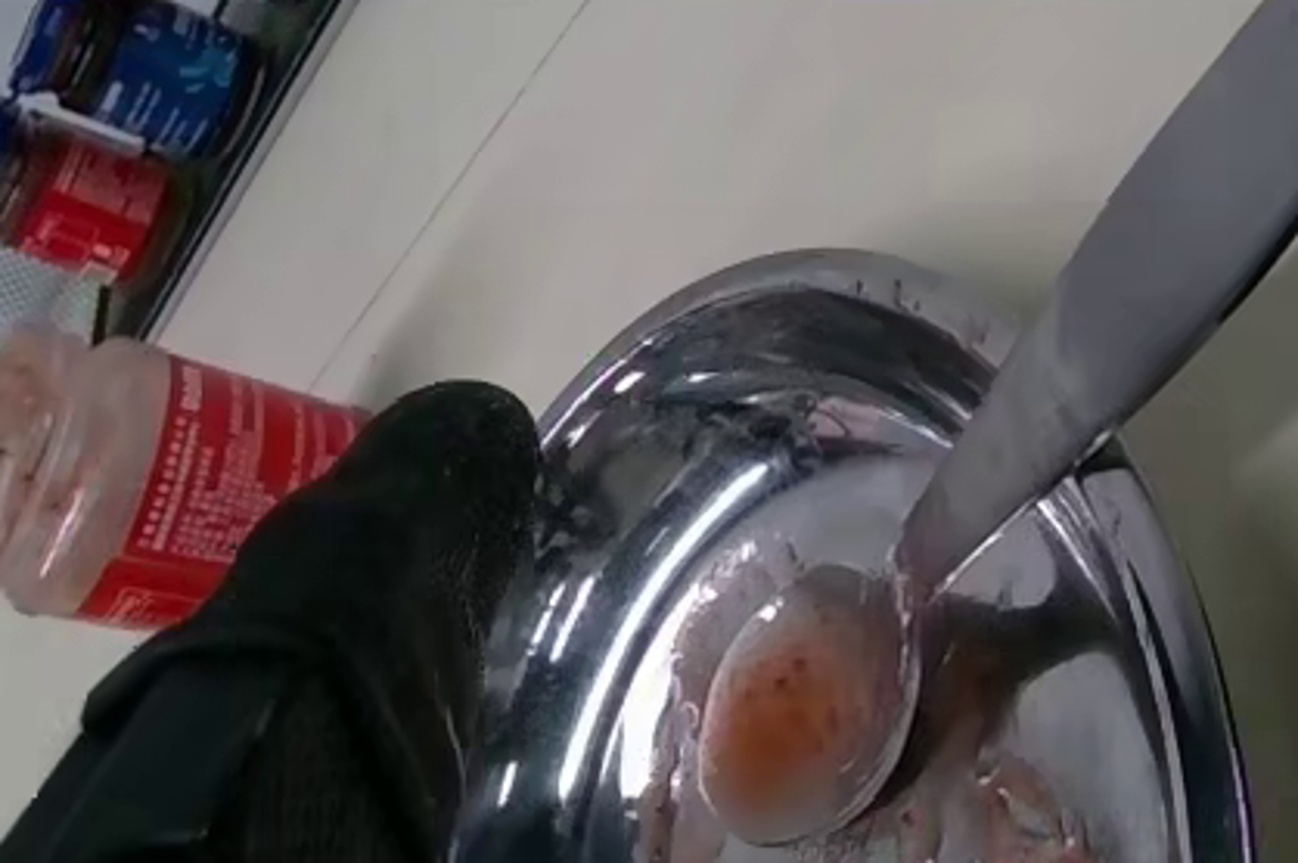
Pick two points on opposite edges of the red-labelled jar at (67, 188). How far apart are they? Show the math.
Physical size ≈ 5.3 cm
Opposite edges: (39, 260), (87, 139)
Size in pixels = √((87 - 39)² + (260 - 139)²) = 130 px
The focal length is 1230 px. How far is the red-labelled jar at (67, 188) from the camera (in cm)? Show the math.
Depth = focal length × physical size / size in pixels = 1230 × 5.3 / 130 = 50.1 cm
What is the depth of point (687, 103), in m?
0.240
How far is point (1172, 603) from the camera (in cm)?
9.0
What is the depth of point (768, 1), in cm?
23.0
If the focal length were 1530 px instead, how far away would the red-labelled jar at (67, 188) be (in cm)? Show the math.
Depth = focal length × physical size / size in pixels = 1530 × 5.3 / 130 = 62.4 cm
